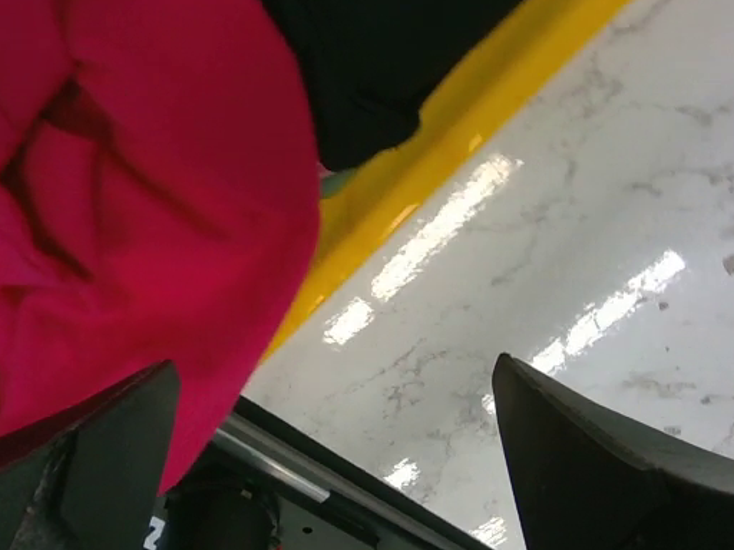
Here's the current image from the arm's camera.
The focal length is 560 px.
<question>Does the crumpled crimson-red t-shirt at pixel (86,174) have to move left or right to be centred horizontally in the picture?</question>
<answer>Right.</answer>
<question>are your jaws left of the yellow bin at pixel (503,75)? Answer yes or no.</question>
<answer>Yes.</answer>
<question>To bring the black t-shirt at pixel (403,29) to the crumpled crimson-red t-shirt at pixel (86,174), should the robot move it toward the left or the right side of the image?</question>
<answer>Left.</answer>
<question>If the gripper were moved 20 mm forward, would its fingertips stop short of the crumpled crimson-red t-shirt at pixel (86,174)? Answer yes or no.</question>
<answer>Yes.</answer>
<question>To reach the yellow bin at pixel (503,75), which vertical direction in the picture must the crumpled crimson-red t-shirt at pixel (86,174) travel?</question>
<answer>Up.</answer>
